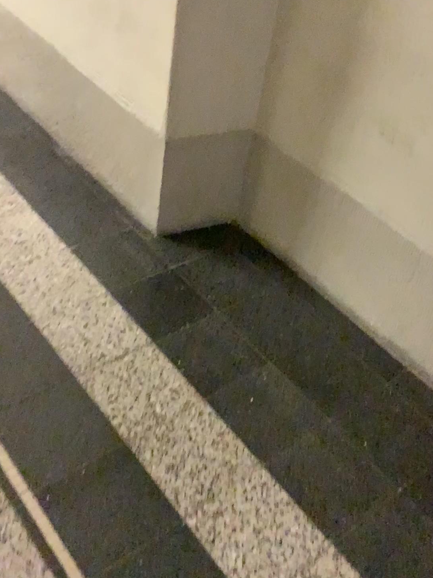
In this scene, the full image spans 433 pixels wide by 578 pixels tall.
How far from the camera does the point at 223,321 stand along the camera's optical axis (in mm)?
1592

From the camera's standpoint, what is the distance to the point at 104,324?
1526 mm

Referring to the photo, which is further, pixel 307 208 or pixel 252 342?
pixel 307 208

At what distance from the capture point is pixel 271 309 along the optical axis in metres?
1.64

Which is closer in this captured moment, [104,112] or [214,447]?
[214,447]

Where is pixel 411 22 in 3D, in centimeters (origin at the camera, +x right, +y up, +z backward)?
(39, 53, -125)

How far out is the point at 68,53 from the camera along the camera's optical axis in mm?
1878

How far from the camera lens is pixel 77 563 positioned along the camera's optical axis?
1100 millimetres

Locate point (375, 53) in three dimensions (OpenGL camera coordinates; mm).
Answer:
(338, 501, -1343)

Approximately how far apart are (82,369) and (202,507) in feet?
1.36

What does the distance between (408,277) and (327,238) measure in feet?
0.84

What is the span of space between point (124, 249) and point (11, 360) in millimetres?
474

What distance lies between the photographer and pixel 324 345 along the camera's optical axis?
1.57m

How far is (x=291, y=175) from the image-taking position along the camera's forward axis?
1.67m

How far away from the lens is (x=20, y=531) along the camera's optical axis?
1.13m

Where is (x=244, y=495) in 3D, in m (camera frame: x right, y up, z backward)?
(0.05, -0.41, -1.24)

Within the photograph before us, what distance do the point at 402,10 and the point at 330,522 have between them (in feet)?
3.34

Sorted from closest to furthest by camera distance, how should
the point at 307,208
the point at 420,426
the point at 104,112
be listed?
1. the point at 420,426
2. the point at 307,208
3. the point at 104,112

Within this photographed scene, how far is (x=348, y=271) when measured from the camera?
1.62 m

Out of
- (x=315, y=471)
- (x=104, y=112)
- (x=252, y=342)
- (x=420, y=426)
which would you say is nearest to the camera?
(x=315, y=471)

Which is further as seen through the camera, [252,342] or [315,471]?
[252,342]

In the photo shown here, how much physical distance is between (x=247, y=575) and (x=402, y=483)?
0.40 metres

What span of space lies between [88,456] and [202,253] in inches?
28.0
